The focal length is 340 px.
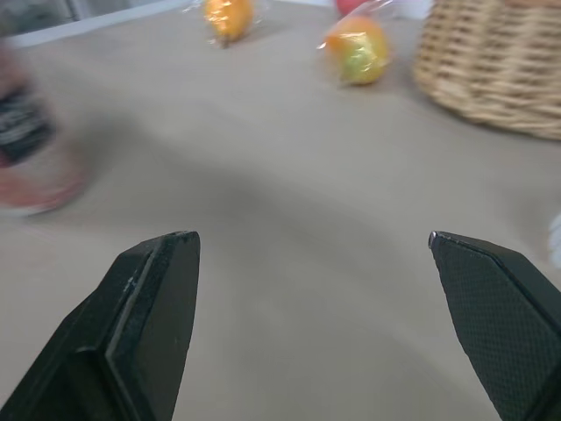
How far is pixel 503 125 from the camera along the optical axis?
292mm

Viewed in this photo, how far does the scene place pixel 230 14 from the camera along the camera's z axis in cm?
50.7

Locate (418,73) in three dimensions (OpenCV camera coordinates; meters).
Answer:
(0.140, -0.139, 0.347)

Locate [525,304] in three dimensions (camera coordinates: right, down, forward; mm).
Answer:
(45, 18, 63)

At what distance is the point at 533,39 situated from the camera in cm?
25.4

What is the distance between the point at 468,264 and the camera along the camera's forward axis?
0.082 metres

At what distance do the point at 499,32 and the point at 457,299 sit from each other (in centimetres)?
27.2

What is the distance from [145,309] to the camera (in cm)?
6.1

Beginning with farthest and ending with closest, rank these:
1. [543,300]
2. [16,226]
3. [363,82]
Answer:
[363,82]
[16,226]
[543,300]

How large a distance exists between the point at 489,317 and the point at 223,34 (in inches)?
21.12

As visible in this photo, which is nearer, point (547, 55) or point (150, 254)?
point (150, 254)

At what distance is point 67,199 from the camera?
25.2 centimetres

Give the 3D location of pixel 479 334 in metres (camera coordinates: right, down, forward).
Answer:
(0.045, 0.028, 0.077)

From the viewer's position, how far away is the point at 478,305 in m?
0.078

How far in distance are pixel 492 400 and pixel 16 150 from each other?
26.5 centimetres

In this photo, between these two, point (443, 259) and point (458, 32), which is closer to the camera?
point (443, 259)

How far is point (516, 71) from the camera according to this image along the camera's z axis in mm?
269

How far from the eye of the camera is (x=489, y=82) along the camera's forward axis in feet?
0.935

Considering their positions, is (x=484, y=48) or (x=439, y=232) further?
(x=484, y=48)

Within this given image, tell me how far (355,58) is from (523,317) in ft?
1.169

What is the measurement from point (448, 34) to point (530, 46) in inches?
2.73

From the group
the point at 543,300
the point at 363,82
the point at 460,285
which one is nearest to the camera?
the point at 543,300
